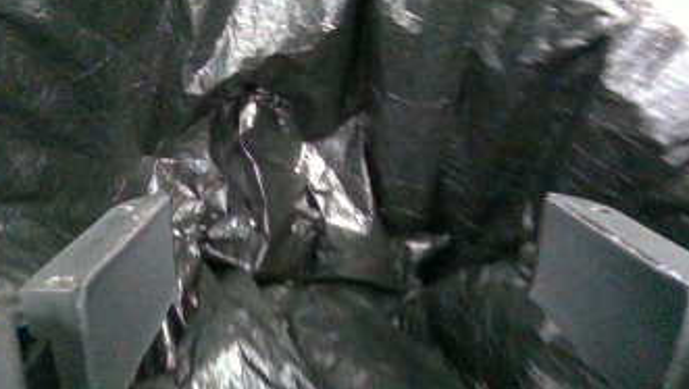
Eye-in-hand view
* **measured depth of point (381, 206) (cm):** 20.7
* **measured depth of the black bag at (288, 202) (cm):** 19.9
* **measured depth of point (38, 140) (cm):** 14.9
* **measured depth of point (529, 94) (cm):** 14.9
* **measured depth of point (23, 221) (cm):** 14.5
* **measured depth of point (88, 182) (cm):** 17.4
